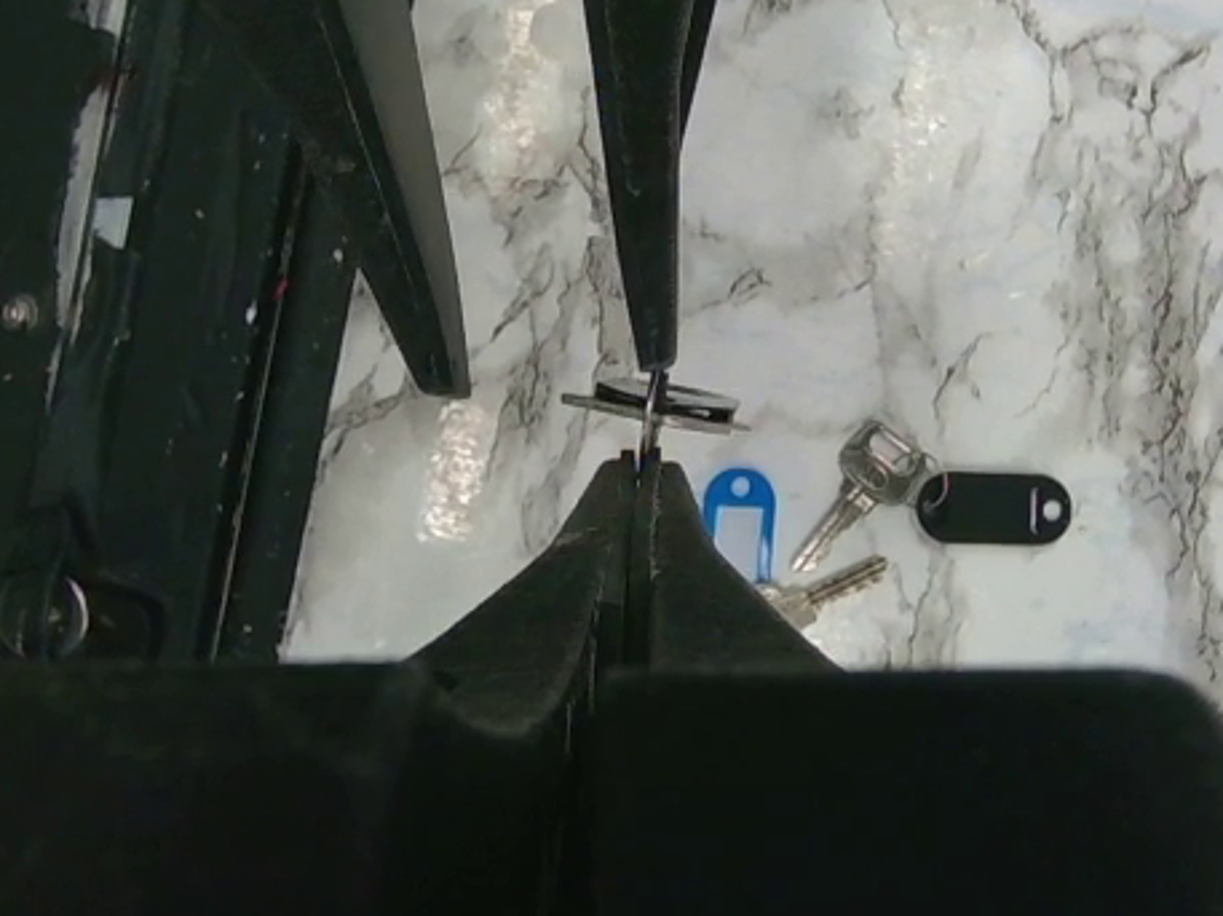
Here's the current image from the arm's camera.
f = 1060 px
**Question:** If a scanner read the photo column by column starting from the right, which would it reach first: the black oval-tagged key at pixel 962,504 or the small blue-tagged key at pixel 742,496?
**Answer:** the black oval-tagged key

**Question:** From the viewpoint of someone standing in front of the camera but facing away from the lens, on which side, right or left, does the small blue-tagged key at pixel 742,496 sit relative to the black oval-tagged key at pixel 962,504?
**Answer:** left

